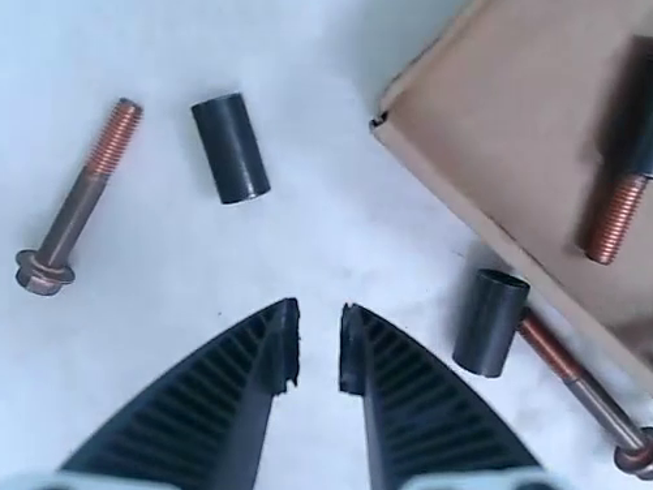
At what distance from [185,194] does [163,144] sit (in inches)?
0.74

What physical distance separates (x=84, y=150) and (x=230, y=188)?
0.175 feet

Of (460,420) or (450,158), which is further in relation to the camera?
(450,158)

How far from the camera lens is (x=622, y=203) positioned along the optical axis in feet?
0.618

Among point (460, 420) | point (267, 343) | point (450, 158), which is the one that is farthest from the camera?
point (450, 158)

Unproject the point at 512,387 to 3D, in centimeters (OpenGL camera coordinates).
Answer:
(6.8, -5.2, -21.6)

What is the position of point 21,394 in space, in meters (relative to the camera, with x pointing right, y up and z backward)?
(-0.116, -0.057, -0.229)

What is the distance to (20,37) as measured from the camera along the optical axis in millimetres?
196

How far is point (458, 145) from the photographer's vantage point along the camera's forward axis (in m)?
0.194

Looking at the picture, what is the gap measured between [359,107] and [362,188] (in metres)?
0.027

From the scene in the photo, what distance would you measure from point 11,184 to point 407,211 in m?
0.139

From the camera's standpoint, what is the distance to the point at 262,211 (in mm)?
205

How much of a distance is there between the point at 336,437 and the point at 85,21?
17.2 cm

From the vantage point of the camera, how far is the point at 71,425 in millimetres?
231

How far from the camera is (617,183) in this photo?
0.191 m

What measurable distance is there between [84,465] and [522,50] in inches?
6.54

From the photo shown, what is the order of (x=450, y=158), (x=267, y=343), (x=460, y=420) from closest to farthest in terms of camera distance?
(x=460, y=420) → (x=267, y=343) → (x=450, y=158)

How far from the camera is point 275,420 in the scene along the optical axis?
0.225 meters

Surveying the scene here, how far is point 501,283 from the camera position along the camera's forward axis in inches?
7.65

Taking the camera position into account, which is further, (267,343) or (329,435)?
(329,435)

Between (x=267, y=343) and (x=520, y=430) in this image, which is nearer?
(x=267, y=343)

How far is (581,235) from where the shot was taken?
199mm

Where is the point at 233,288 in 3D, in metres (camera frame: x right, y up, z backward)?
(-0.033, -0.016, -0.213)
